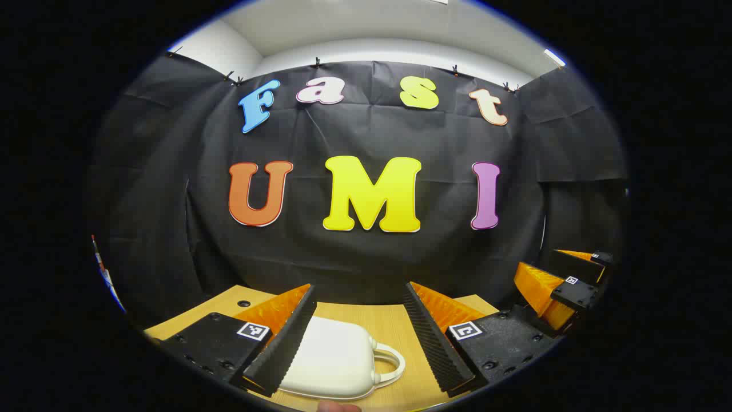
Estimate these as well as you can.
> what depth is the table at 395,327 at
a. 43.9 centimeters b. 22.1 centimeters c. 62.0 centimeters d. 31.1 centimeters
a. 43.9 centimeters
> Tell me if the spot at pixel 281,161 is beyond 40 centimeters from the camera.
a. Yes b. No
a. Yes
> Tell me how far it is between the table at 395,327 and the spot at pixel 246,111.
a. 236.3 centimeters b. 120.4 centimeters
b. 120.4 centimeters
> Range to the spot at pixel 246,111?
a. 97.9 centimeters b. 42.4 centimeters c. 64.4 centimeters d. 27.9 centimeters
c. 64.4 centimeters
